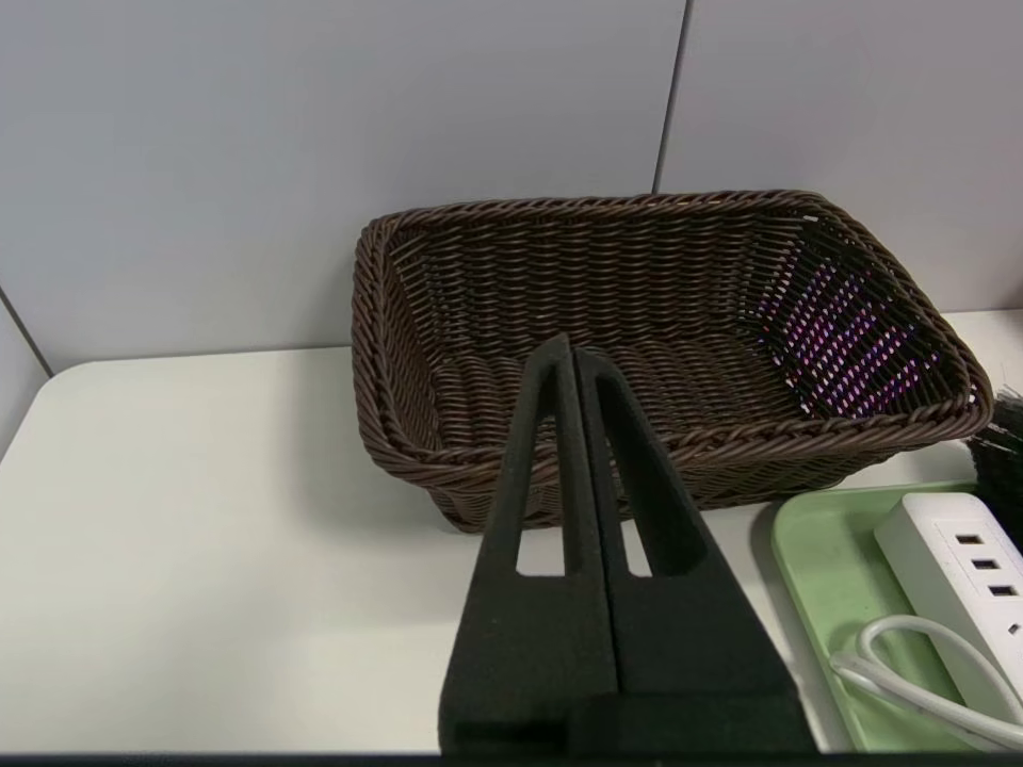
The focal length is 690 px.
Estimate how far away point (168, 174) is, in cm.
38.3
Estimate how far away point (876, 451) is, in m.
0.314
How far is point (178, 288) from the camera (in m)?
0.434
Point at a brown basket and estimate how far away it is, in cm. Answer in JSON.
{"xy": [662, 321], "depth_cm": 46.9}
